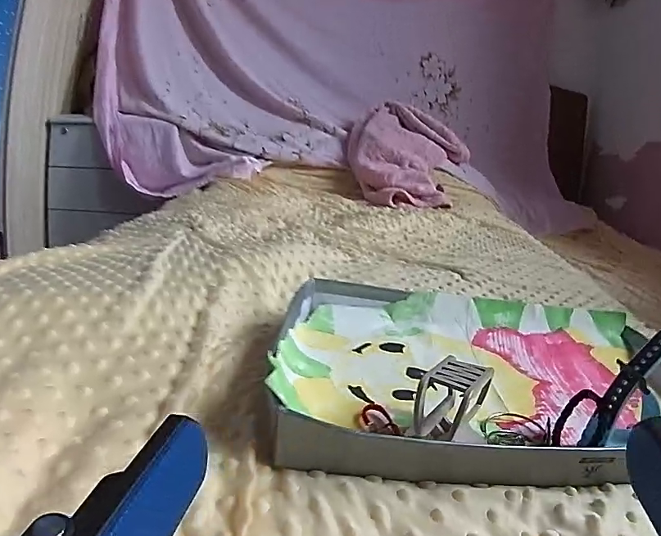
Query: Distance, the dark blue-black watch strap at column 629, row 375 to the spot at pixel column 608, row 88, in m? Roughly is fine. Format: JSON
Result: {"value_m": 1.8}
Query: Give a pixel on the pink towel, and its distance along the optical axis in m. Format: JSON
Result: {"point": [400, 158], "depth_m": 1.3}
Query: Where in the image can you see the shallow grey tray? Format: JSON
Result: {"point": [426, 457]}
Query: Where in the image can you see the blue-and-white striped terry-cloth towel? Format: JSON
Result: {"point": null}
